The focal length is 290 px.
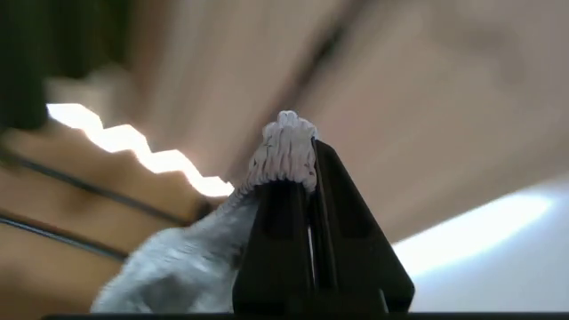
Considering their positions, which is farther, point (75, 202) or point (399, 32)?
point (75, 202)

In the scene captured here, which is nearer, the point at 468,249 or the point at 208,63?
the point at 208,63

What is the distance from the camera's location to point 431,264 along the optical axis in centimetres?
92.0

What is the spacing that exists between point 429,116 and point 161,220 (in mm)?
766

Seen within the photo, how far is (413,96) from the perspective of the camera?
62.5cm

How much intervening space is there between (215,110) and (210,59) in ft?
0.483

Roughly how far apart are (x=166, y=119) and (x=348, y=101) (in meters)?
0.482

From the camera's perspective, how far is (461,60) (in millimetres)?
551

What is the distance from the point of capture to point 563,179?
0.639 metres

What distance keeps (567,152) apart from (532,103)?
0.540ft

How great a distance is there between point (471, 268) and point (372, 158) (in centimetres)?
43.3

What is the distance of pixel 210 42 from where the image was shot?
591 mm

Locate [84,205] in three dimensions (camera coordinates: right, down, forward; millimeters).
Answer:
(-530, 120, 751)

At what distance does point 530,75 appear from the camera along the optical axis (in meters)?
0.546

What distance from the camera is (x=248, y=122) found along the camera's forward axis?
0.743 metres

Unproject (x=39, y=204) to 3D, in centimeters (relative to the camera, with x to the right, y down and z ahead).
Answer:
(-61.2, 11.1, 70.6)

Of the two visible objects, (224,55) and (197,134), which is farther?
(197,134)

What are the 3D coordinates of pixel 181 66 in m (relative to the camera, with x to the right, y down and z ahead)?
(-0.229, -0.213, 0.642)

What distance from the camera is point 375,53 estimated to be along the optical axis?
55.9 centimetres

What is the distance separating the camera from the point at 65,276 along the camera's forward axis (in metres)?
0.666

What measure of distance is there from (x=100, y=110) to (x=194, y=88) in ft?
0.990
